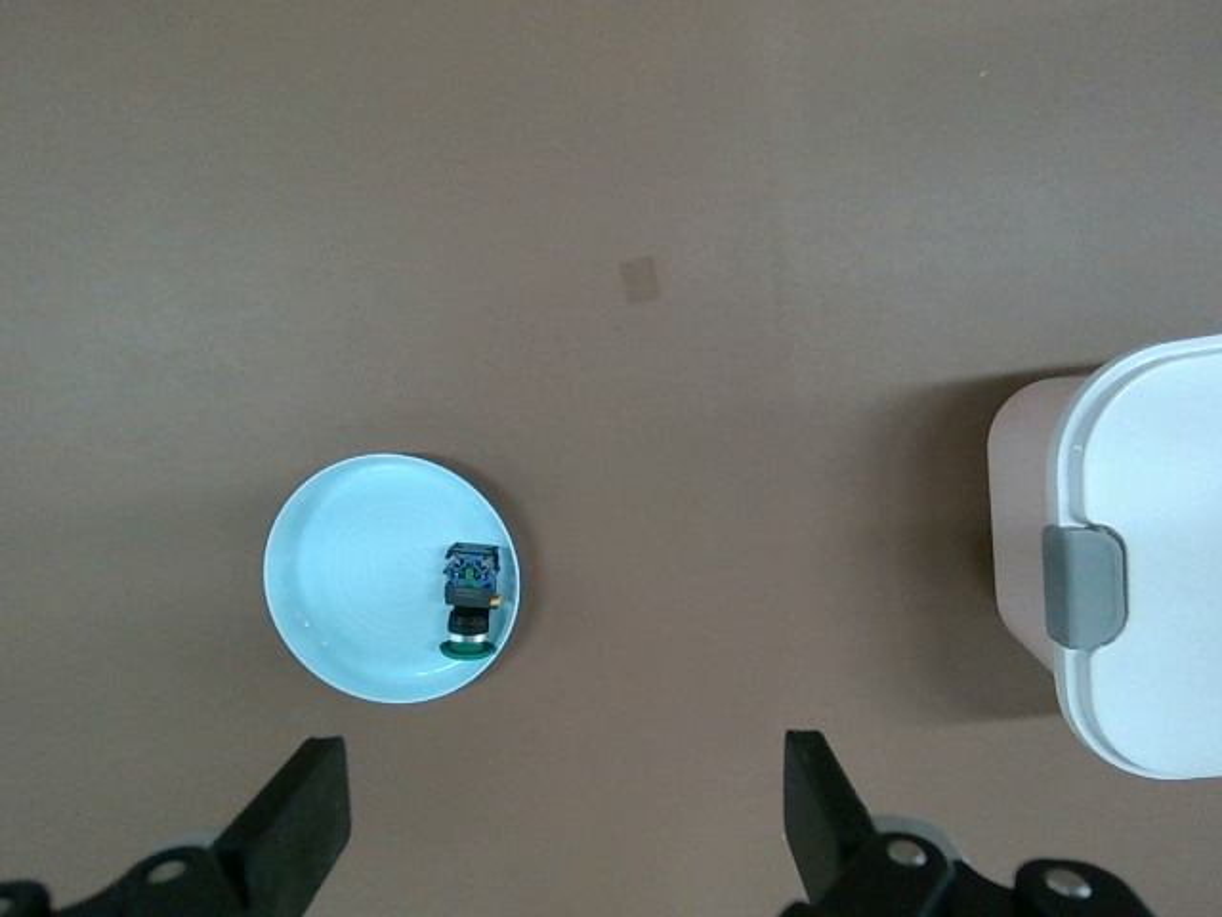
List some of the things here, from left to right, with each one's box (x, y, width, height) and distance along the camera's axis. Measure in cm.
1. light blue plate: [263, 455, 256, 248], 54.6 cm
2. small toy figure: [441, 543, 59, 118], 51.5 cm
3. white plastic container: [989, 336, 233, 443], 37.1 cm

